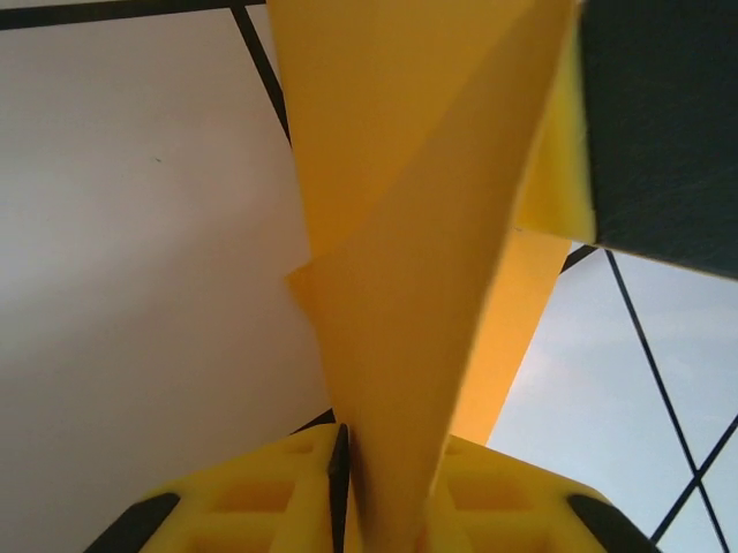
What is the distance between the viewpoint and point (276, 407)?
0.330 feet

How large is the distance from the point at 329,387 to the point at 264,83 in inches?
2.93

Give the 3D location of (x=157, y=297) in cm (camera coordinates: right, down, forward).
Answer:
(-4.2, 0.4, 9.2)

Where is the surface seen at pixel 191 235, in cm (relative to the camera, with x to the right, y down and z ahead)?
(-3.7, -0.9, 9.7)

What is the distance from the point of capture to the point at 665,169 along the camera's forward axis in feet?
0.205

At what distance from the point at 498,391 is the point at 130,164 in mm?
110

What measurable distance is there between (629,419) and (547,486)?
0.380ft

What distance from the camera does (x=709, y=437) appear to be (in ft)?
0.597

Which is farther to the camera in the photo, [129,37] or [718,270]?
[129,37]

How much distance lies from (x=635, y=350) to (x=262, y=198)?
144 mm

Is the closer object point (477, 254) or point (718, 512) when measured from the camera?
point (477, 254)

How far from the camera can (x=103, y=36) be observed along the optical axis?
0.094 meters

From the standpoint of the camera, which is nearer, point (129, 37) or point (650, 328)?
point (129, 37)

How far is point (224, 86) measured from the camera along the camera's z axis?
0.105 meters

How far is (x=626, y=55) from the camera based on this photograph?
61 millimetres

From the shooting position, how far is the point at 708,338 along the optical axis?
0.192m

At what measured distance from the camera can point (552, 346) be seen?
14.5 centimetres

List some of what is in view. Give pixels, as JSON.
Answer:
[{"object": "folded paper", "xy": [404, 288]}]
